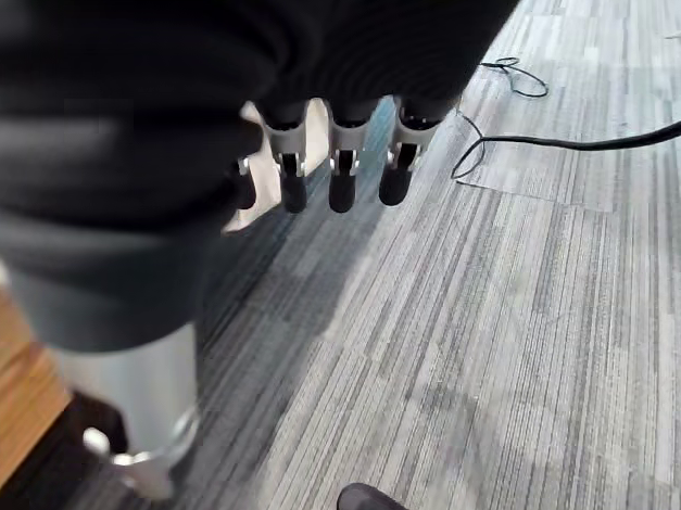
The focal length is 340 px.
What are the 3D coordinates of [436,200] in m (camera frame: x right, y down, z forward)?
(0.196, -0.112, 0.710)

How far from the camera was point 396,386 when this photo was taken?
0.486 m

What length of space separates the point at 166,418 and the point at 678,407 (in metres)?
0.619

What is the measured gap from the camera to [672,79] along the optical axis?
84.4 centimetres

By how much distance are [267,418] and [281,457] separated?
0.057m

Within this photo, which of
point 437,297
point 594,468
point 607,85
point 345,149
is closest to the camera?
point 345,149

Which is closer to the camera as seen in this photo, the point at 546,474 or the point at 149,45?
the point at 149,45

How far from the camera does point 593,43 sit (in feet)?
3.251

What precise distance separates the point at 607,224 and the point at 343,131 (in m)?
0.675

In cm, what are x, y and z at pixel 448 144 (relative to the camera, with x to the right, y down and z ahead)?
(24.9, -25.5, 81.2)

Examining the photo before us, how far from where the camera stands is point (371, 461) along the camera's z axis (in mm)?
432

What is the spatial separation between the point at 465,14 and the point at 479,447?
0.489m

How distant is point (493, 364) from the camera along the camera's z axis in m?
0.491

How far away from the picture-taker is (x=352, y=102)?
8.4cm

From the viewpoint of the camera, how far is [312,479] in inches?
16.82

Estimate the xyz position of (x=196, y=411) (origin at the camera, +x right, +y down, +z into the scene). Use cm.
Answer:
(-3.6, 3.9, 8.2)

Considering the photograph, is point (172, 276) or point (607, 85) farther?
point (607, 85)

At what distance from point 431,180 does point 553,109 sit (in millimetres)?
366

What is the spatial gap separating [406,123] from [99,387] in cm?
12.1

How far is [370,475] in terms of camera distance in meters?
0.422

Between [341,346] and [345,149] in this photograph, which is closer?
[345,149]

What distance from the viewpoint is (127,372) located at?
0.065 meters

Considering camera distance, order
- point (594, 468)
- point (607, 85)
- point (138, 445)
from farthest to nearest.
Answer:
point (607, 85) > point (594, 468) > point (138, 445)
